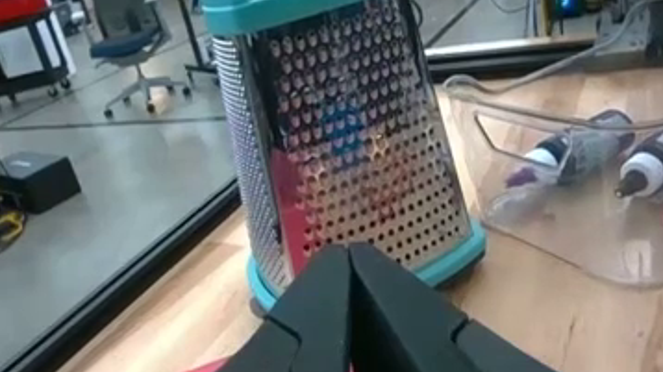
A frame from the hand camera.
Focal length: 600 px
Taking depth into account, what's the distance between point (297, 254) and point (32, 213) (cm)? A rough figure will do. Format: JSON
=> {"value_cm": 295}
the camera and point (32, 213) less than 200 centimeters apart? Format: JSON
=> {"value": false}
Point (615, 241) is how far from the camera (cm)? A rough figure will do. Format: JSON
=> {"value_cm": 39}
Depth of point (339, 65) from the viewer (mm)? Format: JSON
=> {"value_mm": 320}
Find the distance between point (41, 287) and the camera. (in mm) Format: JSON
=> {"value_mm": 2224}
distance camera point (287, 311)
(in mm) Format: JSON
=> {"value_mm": 77}
